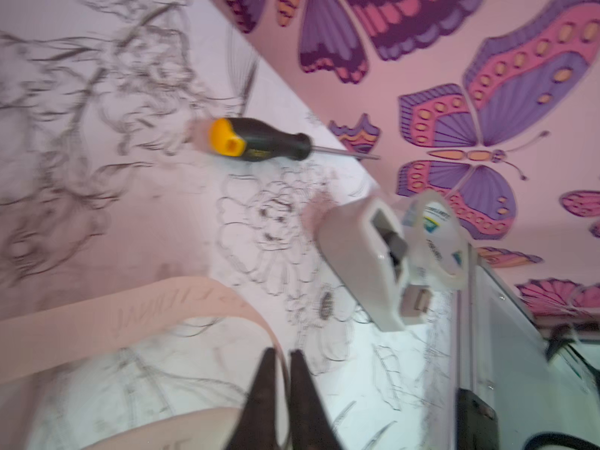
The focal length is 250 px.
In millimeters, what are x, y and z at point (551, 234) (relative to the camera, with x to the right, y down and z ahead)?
(345, 12, 374)

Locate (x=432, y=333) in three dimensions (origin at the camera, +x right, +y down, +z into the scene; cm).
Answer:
(15.4, 12.0, 31.3)

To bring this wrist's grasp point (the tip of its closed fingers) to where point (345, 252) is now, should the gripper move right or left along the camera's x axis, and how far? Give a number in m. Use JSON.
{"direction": "right", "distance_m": 0.046}

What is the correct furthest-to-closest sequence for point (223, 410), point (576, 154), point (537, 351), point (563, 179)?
point (537, 351) → point (563, 179) → point (576, 154) → point (223, 410)

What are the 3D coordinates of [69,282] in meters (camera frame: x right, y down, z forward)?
(-0.118, 0.028, 0.122)

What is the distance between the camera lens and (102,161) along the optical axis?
144mm

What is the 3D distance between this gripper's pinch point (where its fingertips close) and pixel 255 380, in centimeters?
2.1

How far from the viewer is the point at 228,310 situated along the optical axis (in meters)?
0.17

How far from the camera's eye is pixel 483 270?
441 millimetres

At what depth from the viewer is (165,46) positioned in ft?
0.62

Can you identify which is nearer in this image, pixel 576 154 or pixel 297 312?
pixel 297 312

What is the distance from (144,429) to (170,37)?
0.824 ft

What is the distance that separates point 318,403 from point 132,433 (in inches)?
4.66

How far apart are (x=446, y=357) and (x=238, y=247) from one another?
287 mm

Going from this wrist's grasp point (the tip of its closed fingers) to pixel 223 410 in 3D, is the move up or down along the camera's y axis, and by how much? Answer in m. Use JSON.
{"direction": "down", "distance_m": 0.056}

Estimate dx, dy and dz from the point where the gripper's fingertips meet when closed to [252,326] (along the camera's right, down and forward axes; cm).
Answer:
(-2.6, 1.7, 8.2)

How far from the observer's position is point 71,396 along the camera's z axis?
0.11 metres

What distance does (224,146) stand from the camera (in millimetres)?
175

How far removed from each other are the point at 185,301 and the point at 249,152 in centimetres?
10.6

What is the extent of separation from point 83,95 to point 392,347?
0.32 metres

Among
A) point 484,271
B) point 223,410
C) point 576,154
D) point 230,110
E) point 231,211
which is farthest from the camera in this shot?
point 484,271

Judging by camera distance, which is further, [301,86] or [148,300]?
[301,86]

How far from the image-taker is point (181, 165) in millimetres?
173

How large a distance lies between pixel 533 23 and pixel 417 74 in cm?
8.9

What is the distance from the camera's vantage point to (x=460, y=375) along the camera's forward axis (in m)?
0.32

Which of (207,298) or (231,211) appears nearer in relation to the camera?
(207,298)

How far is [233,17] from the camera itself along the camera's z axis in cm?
29.4
